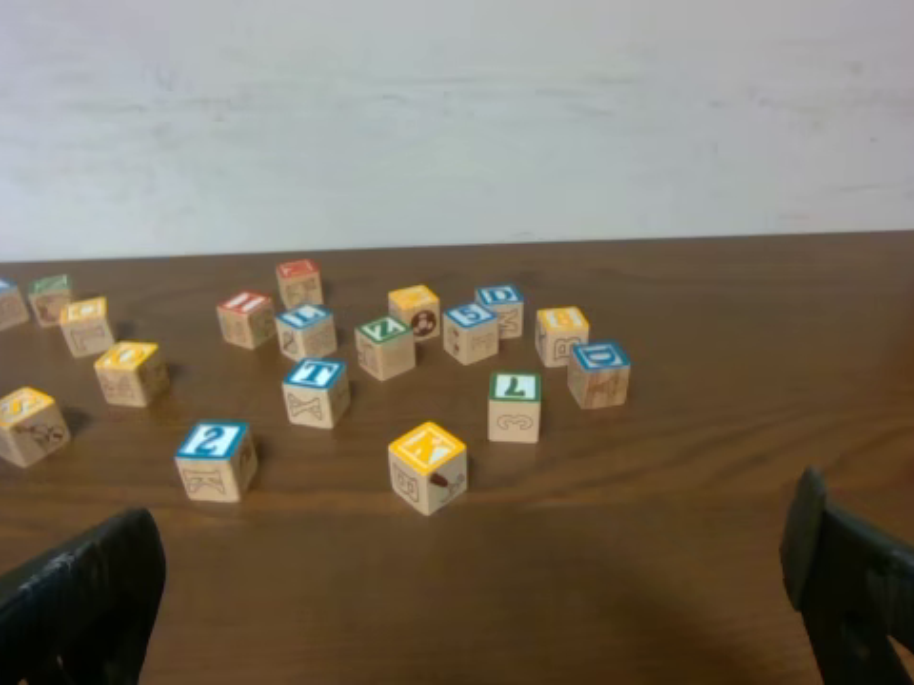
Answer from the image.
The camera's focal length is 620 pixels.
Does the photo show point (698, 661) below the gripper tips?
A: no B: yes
B
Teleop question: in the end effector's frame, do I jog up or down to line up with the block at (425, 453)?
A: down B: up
A
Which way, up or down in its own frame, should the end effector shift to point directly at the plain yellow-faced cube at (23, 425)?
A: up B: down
B
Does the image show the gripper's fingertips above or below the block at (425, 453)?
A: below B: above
A
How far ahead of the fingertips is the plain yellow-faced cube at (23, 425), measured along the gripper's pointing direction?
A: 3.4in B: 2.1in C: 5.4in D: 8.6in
D
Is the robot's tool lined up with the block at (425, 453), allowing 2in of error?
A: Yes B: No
B
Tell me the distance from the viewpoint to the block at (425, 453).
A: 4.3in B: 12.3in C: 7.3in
B
